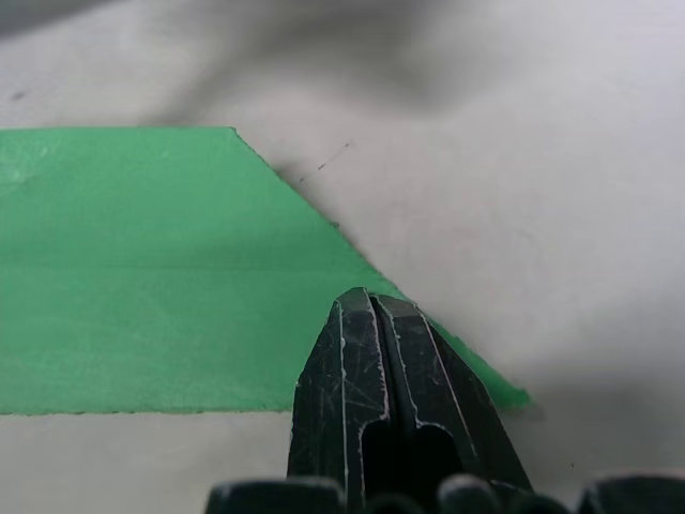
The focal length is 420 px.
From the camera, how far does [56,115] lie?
139 millimetres

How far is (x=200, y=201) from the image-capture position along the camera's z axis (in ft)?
0.375

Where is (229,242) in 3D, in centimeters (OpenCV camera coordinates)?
(-3.0, -0.3, 10.9)

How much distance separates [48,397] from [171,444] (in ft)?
0.104

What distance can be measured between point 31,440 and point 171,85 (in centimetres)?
11.3

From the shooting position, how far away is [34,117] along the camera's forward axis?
0.139 meters

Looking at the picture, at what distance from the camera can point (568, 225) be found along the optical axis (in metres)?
0.114

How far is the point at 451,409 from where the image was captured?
0.061m

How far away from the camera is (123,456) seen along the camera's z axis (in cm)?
9.2

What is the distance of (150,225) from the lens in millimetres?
112

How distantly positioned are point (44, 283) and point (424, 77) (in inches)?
5.04

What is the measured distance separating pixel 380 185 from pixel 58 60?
0.130 meters

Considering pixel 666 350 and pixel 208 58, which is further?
pixel 208 58

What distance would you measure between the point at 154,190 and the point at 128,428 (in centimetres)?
6.2

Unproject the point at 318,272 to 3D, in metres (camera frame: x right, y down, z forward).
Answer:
(-0.006, 0.005, 0.106)

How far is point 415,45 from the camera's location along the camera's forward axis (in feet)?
0.482

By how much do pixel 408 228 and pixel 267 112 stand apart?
6.0cm

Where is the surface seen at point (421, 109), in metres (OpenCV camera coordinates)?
(0.025, -0.046, 0.135)

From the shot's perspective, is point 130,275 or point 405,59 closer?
point 130,275

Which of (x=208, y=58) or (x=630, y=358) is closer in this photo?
(x=630, y=358)

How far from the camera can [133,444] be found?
0.302ft
